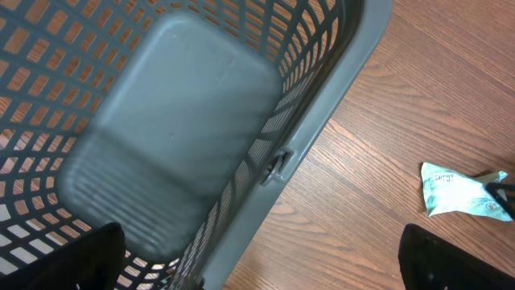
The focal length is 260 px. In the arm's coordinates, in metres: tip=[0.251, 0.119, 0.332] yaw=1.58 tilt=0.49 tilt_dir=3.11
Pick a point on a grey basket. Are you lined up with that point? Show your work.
Grey basket: at (213, 79)
Where the gripper would land: (254, 203)
Offset right in the image ≈ -0.066 m
Offset up in the image ≈ 0.149 m
Image right, in the arm's axes = (cos(yaw), sin(yaw)) = (cos(1.58), sin(1.58)) = (-0.009, 1.000)
Image up, in the arm's axes = (-sin(yaw), cos(yaw)) = (-1.000, -0.009)
Move = offset right * image right + offset up * image up = -0.066 * (-0.009, 1.000) + 0.149 * (-1.000, -0.009) = (-0.148, -0.067) m
Target = tip + move = (0.251, 0.119) + (-0.148, -0.067) = (0.103, 0.052) m
Distance to move = sqrt((-0.148)^2 + (-0.067)^2) = 0.162 m
Lined up (within 0.02 m)? 0.162 >= 0.02, so no
